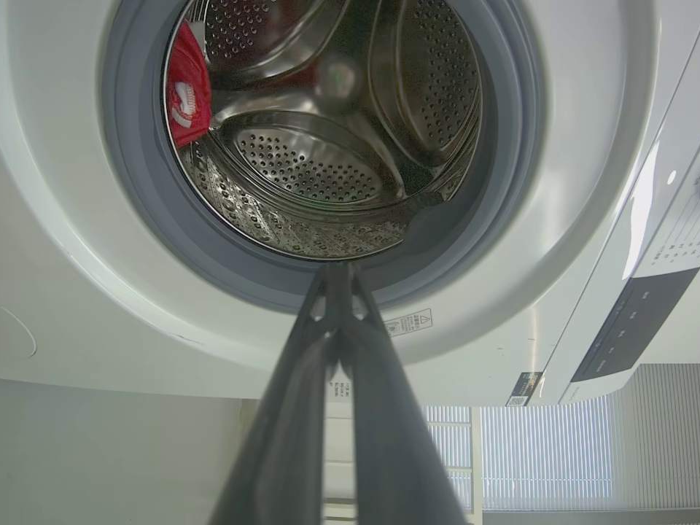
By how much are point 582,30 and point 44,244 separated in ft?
1.560

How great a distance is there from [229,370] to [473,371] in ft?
0.916

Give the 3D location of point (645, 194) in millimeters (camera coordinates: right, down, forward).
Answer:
(241, -56, 287)

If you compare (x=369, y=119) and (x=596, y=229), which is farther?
(x=369, y=119)

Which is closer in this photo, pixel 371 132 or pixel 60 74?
pixel 60 74

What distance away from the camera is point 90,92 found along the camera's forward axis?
265mm

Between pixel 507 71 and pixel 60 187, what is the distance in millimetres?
383

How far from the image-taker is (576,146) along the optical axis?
279 millimetres

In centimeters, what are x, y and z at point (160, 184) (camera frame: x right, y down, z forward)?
(-17.5, -7.2, 32.3)

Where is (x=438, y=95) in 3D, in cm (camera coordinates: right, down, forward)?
(14.9, -28.3, 59.9)

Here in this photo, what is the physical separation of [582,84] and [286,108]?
19.74 inches

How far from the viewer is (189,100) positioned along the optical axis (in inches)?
13.70

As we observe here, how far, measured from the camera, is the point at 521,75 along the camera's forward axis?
25.2cm

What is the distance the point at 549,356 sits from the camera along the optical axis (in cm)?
39.4

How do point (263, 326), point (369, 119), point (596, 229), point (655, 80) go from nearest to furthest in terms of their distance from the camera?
1. point (655, 80)
2. point (596, 229)
3. point (263, 326)
4. point (369, 119)

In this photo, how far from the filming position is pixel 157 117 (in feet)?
1.107

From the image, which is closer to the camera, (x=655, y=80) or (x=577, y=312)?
(x=655, y=80)

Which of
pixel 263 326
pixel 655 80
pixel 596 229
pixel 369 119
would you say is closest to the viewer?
pixel 655 80

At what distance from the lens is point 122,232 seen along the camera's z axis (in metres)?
0.337

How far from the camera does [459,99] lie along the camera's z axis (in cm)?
59.0

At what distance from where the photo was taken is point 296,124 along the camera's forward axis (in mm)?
655

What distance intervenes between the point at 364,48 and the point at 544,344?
512 mm

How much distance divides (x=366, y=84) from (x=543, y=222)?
42.4 centimetres
